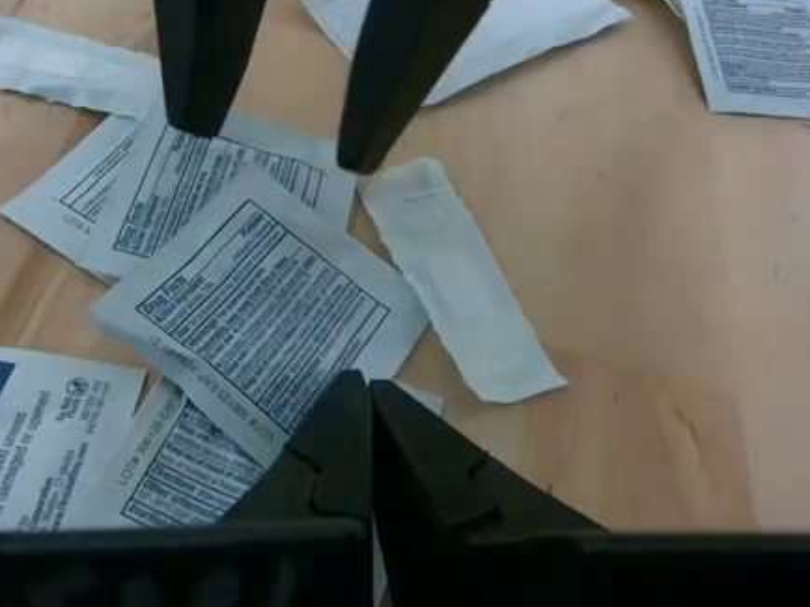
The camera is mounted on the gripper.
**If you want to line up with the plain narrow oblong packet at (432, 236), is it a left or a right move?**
Right

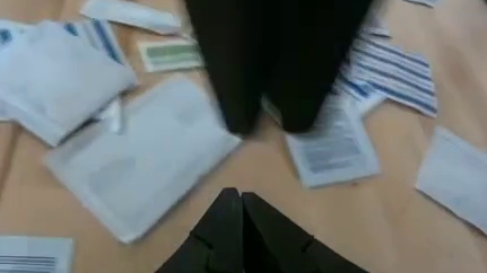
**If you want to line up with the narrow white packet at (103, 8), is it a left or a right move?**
Left

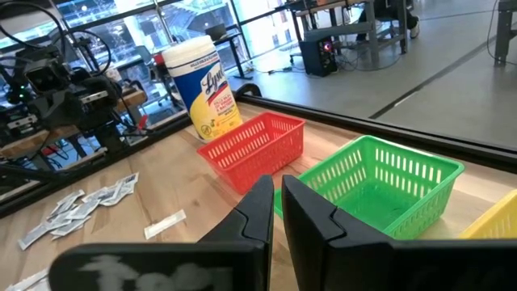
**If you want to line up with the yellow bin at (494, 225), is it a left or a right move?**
Right

